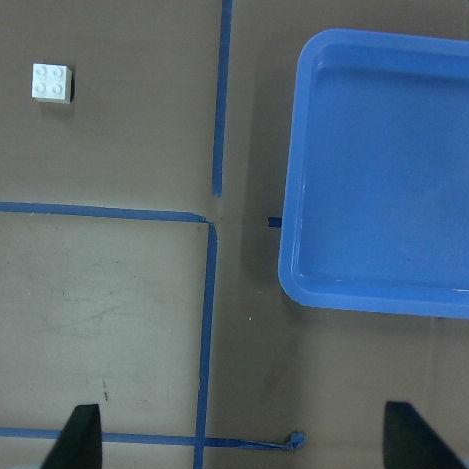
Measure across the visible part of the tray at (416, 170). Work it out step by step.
Real span ≈ 26.2 cm
Opposite edges: (400, 313), (422, 37)
Apparent span = √((422 − 400)² + (313 − 37)²) = 277 px
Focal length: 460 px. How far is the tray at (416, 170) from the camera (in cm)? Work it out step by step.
Depth = focal length × real span ÷ apparent span = 460 × 26.2 ÷ 277 = 43.5 cm
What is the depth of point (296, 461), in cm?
50.1
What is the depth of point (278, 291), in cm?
48.4
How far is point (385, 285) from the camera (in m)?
0.481
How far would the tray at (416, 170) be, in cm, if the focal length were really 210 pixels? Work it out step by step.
Depth = focal length × real span ÷ apparent span = 210 × 26.2 ÷ 277 = 19.9 cm
